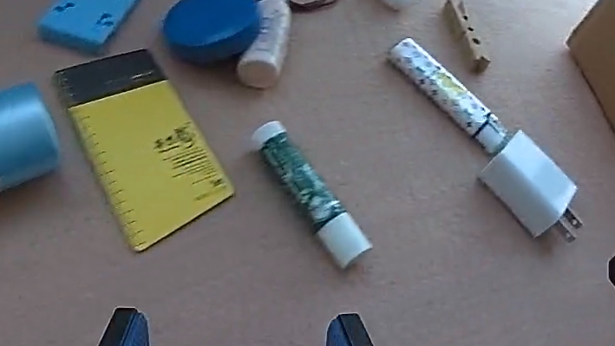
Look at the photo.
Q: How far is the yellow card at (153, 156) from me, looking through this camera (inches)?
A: 8.6 in
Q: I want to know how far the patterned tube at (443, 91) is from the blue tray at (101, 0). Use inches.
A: 7.2 in
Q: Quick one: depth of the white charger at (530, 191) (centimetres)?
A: 23.2 cm
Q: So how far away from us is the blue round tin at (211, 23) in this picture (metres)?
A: 0.243 m
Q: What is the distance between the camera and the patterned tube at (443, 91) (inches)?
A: 10.5 in
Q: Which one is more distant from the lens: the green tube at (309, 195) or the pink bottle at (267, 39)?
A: the pink bottle
